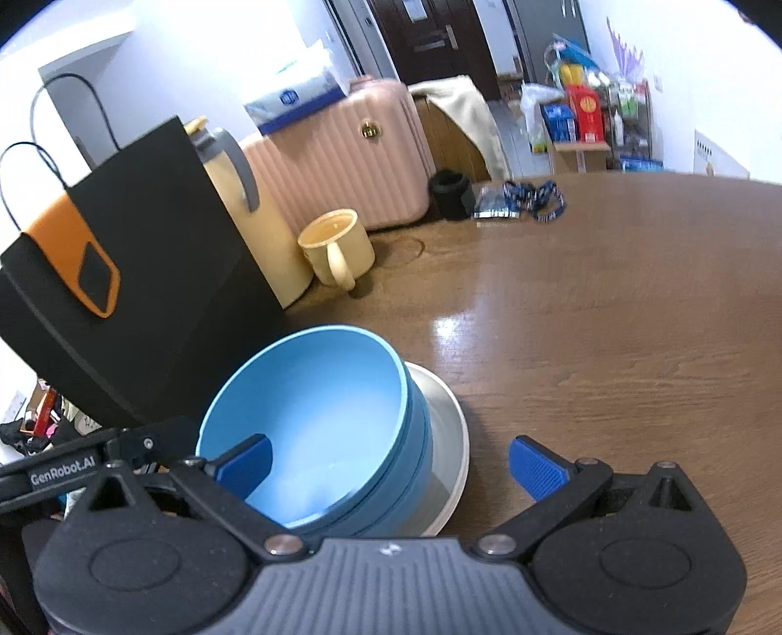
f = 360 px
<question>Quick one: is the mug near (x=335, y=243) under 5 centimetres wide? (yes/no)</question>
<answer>No</answer>
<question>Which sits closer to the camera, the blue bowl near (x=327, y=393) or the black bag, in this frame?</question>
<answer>The blue bowl</answer>
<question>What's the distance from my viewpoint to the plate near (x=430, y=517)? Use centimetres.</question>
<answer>23.2 centimetres</answer>
